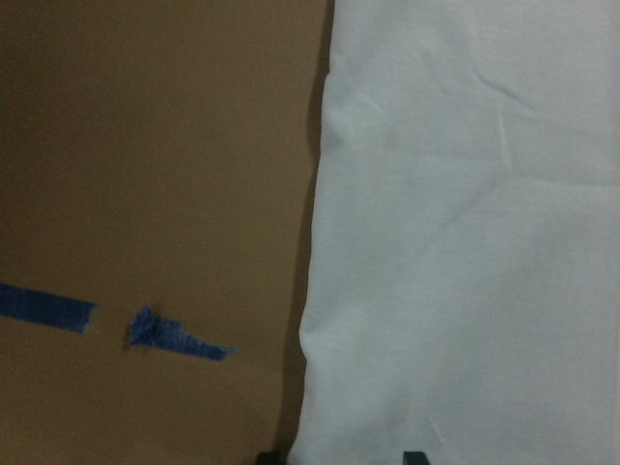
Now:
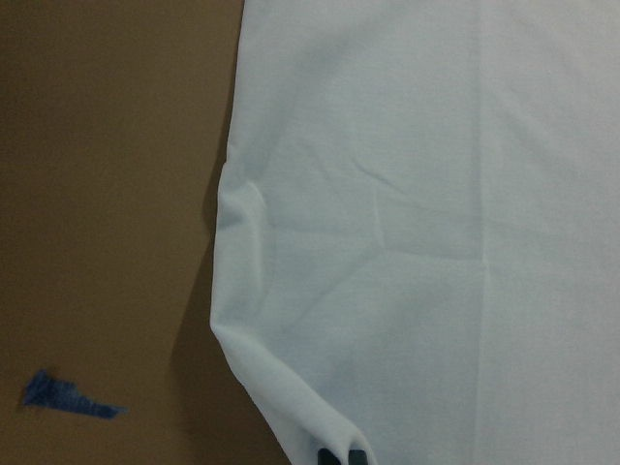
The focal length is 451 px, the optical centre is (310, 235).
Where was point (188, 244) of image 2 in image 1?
[292, 169]
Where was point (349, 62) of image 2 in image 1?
out of view
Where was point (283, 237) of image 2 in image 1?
[397, 161]
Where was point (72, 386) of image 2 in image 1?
[178, 324]
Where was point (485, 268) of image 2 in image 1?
out of view
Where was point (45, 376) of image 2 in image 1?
[150, 313]
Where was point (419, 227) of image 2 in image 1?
[552, 148]
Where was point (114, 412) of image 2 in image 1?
[224, 353]
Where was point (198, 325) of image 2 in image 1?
[308, 259]
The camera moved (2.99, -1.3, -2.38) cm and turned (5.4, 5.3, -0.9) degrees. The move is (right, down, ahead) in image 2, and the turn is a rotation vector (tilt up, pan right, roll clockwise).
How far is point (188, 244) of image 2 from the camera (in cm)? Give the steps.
Same point in image 1: (292, 169)
Lens distortion: small
With the camera's turn undone = (292, 169) rotated by (-5.4, -5.3, 0.9) degrees = (251, 211)
Disparity in x = 251 - 188 = 63 px
Pixels from centre = 251 - 310 = -59 px
Depth = (focal length * move right - pixels from centre * move ahead) / disparity = (451 * 2.99 - (-59) * (-2.38)) / 63 = (1348.49 - 140.42) / 63 = 1208.07 / 63 = 19.2 cm
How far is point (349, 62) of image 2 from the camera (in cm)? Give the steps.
Same point in image 1: out of view, so can't triangulate
Estimated depth ≈ 23.4 cm
